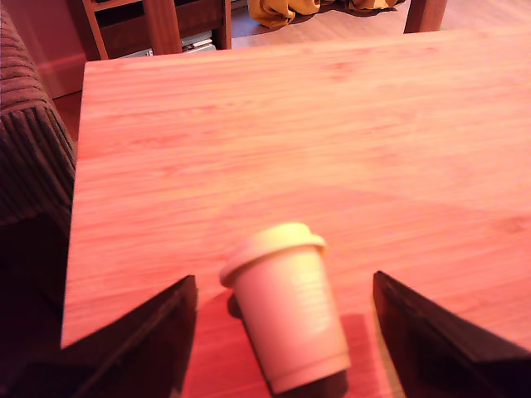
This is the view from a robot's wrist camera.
Q: Considering only the vertical axis of the image, is the pale cream coffee capsule down or up from the dark ribbed cushion at (29, 157)?
A: down
Q: Moving the dark ribbed cushion at (29, 157) toward the pale cream coffee capsule: is that a move to the left or to the right in this view?
A: right
Q: Does the pale cream coffee capsule measure more than 4 cm in width? (Y/N)
A: N
Q: Is the dark ribbed cushion at (29, 157) positioned nearer to the camera than the pale cream coffee capsule, or farther away from it? Answer with closer or farther.
A: farther
